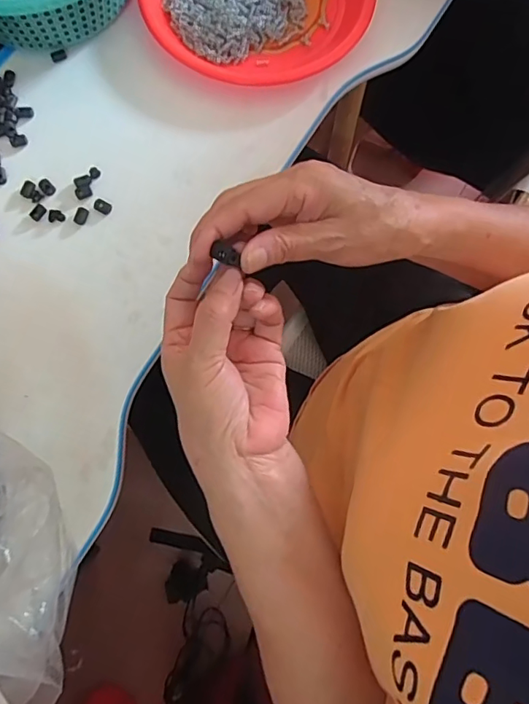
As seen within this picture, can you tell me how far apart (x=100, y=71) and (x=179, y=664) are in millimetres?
909

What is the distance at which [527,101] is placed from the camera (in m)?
0.808

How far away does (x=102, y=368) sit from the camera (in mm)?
434

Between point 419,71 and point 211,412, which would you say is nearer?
point 211,412

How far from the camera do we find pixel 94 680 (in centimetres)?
93.2

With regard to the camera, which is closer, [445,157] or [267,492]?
[267,492]

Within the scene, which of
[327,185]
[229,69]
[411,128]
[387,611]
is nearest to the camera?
[387,611]

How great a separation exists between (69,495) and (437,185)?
0.977 metres

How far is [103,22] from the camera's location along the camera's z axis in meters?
0.461

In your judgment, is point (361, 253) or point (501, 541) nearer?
point (501, 541)

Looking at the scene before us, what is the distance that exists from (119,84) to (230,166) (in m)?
0.138

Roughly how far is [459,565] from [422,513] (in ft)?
0.093

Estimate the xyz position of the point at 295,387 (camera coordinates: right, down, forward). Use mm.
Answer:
(34, 37, 589)

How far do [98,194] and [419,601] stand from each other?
394 mm

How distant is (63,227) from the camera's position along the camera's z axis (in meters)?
0.444

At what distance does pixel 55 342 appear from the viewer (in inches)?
17.19

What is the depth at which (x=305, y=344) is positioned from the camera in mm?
636

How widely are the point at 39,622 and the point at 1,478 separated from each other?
109 millimetres

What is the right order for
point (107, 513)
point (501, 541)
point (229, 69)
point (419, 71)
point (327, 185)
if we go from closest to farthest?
1. point (501, 541)
2. point (327, 185)
3. point (107, 513)
4. point (229, 69)
5. point (419, 71)

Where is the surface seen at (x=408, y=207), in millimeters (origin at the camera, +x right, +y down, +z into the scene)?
(84, -86, 299)

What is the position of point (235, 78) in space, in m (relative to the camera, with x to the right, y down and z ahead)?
(-0.028, -0.259, 0.456)

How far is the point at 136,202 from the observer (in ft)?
1.474

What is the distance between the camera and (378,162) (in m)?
1.152
